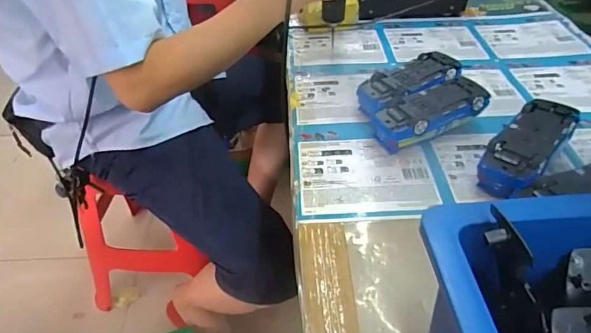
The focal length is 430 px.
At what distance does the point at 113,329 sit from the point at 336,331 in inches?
39.74

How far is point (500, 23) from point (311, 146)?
44.1 centimetres

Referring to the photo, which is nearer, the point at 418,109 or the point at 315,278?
the point at 315,278

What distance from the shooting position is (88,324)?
1136 millimetres

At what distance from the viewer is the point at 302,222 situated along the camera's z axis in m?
0.401

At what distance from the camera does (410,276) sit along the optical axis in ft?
1.152

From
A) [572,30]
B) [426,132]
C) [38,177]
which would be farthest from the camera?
[38,177]

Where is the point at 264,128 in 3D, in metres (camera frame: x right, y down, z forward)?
(-0.081, -0.098, 1.108)

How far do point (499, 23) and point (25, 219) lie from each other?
1.485 meters

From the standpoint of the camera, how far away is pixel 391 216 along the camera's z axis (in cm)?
40.1

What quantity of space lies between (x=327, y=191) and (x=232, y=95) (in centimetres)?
60.7

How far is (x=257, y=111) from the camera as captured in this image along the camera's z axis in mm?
998

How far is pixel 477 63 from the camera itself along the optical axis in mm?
610

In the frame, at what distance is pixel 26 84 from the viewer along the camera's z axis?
0.679 m

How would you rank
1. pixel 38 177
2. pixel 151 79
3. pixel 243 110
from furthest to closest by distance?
1. pixel 38 177
2. pixel 243 110
3. pixel 151 79

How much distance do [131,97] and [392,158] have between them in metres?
0.347

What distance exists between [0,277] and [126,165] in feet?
2.602

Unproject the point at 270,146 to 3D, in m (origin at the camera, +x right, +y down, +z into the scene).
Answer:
(-0.062, -0.051, 1.088)

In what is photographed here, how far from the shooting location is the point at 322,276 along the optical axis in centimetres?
35.6

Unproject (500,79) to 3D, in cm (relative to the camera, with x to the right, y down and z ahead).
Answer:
(27.2, -11.6, 57.4)

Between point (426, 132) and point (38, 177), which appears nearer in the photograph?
point (426, 132)

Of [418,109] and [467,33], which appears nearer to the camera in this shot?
[418,109]

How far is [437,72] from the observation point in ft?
1.672
